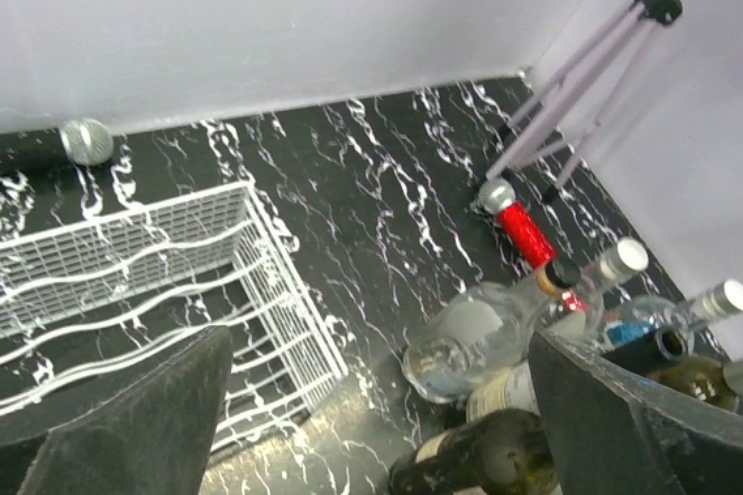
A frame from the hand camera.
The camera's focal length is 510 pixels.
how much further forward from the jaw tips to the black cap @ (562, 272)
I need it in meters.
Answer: 0.180 m
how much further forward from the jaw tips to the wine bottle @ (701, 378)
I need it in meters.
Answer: 0.149 m
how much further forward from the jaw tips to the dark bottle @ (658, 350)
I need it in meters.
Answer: 0.104 m
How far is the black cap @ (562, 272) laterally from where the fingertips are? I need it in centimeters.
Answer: right 14.0 cm
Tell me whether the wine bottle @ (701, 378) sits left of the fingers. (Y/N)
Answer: N
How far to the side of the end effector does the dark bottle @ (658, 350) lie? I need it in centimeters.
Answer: right 18.9 cm
